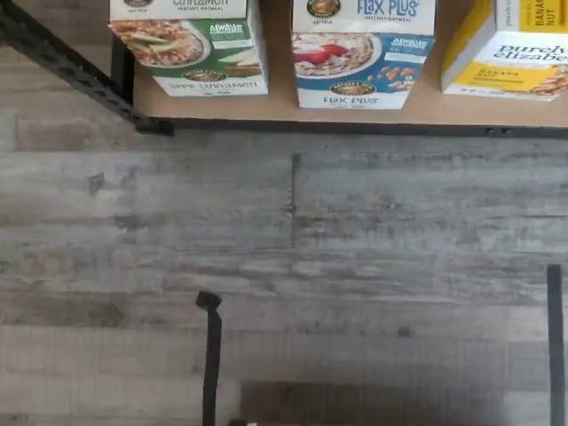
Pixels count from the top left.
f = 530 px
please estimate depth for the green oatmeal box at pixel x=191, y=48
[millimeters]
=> The z-distance from the camera to the green oatmeal box at pixel x=191, y=48 is 518mm.
